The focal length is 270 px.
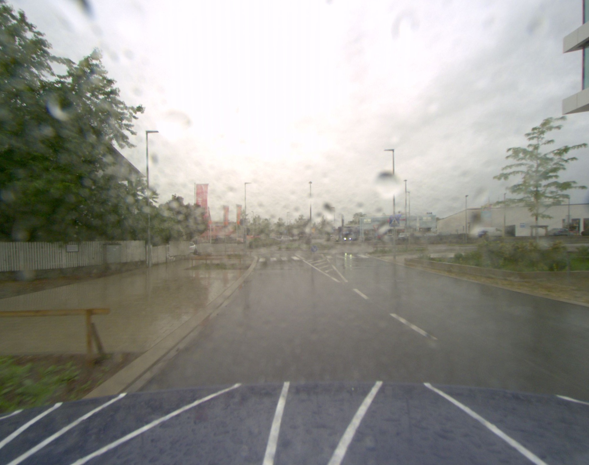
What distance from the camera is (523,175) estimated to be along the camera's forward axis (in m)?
13.0

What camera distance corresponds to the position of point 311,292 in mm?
8843

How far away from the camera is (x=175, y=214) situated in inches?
1036

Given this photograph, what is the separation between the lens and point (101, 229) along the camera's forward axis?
13.4 metres

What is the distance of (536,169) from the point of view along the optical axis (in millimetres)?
11665

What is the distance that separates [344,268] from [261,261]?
9.64 meters

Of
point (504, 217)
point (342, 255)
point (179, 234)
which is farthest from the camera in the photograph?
point (504, 217)

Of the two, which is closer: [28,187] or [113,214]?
[28,187]

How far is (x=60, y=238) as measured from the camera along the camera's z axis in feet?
38.5

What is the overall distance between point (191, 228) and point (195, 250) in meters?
10.7

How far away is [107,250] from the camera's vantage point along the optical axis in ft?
42.9

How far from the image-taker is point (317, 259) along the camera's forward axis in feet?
73.3

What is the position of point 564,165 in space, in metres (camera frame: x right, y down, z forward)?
(10.98, -2.68, 11.62)

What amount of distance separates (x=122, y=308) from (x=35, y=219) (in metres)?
9.64

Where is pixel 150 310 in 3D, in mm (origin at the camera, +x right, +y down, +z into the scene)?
(-3569, 1938, 6547)

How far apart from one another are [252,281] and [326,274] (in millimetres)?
3506

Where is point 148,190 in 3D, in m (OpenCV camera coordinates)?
(-8.73, -2.43, 16.15)

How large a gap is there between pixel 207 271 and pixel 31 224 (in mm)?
8010

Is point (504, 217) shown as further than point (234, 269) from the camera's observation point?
Yes

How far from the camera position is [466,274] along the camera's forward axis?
35.8 ft

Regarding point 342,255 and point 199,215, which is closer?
point 199,215

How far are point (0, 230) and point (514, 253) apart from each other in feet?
67.9

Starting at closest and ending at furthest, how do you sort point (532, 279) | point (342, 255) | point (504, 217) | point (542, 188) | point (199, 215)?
point (532, 279) < point (542, 188) < point (199, 215) < point (342, 255) < point (504, 217)
